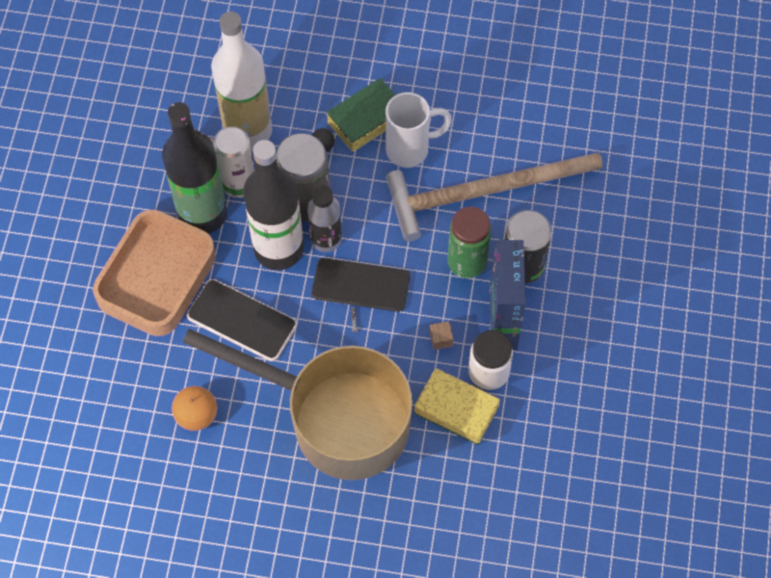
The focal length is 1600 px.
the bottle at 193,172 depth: 2.28 meters
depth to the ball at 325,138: 2.47 meters
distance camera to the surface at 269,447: 2.30 meters
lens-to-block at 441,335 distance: 2.34 meters
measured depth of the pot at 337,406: 2.33 meters
